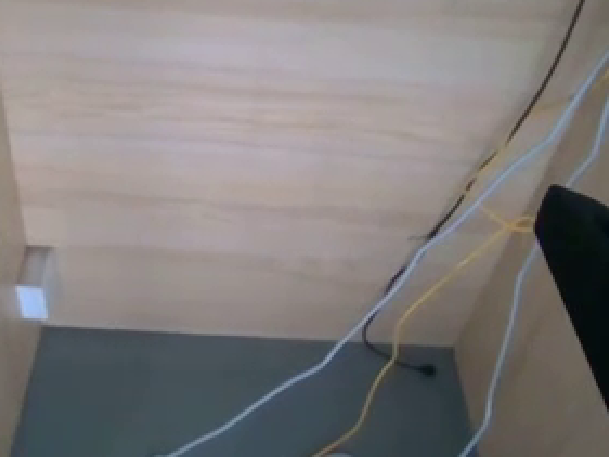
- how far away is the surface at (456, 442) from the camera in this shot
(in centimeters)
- approximately 120.1 centimeters
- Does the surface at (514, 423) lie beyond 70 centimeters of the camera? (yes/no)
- yes
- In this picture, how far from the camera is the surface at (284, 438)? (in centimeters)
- approximately 115.9 centimeters
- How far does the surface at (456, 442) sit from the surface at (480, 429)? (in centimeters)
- approximately 4.5 centimeters
